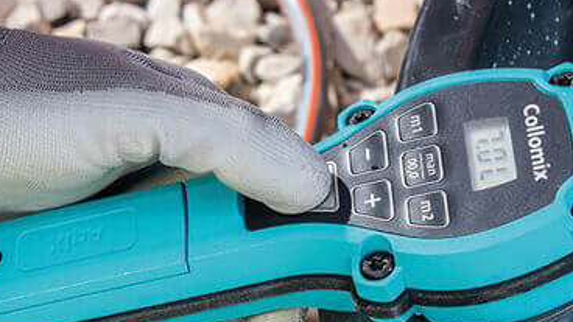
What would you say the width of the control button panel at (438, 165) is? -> 2.1 inches
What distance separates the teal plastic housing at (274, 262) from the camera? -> 25.3 inches
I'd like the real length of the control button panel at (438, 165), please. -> 4.9 inches
